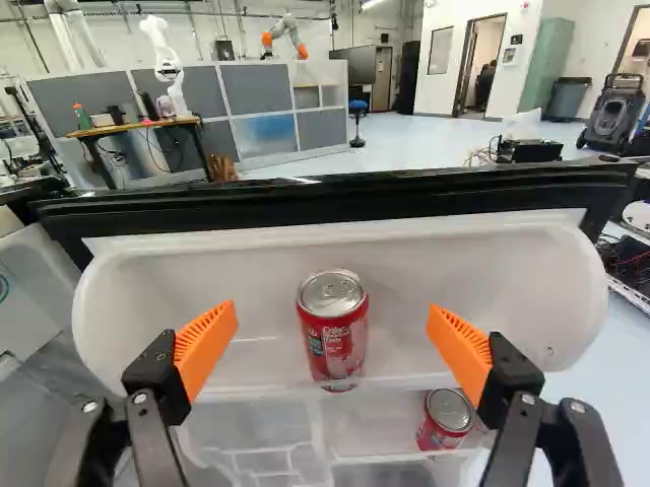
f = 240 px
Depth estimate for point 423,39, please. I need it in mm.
Roughly 6807 mm.
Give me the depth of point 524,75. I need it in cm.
I'd say 516.7 cm.
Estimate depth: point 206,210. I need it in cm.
It's about 18.4 cm away.
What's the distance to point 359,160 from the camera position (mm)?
The depth is 3464 mm.
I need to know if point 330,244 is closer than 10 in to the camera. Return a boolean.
true
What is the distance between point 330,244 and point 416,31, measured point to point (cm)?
~1069.1 cm
